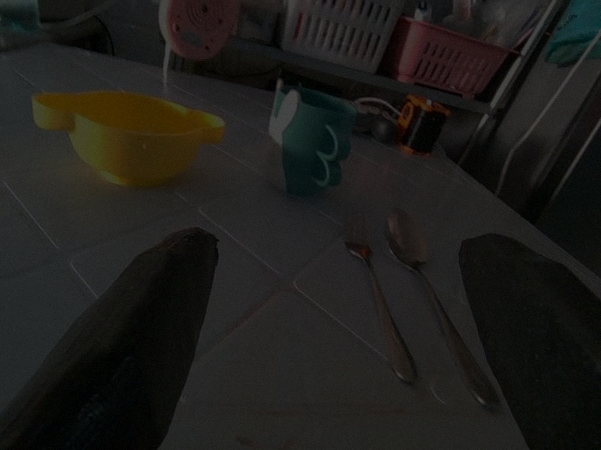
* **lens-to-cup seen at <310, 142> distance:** 34.0 centimeters
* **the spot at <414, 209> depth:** 44.2 centimeters
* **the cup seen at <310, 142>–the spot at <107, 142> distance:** 16.3 centimeters
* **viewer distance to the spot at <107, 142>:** 27.4 centimeters
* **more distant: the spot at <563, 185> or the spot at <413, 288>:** the spot at <563, 185>
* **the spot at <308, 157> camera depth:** 34.7 centimeters
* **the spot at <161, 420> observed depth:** 6.9 centimeters
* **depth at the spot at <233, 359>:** 19.5 centimeters
